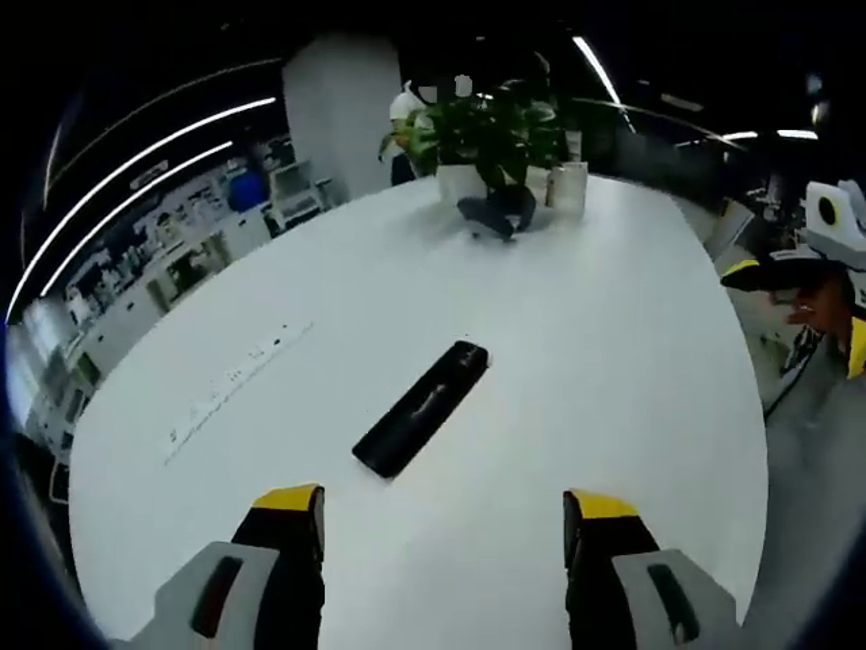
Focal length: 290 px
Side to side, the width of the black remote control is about 4.0 centimeters.
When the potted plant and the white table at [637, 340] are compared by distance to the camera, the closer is the white table.
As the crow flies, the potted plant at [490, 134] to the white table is 43.3 centimeters.
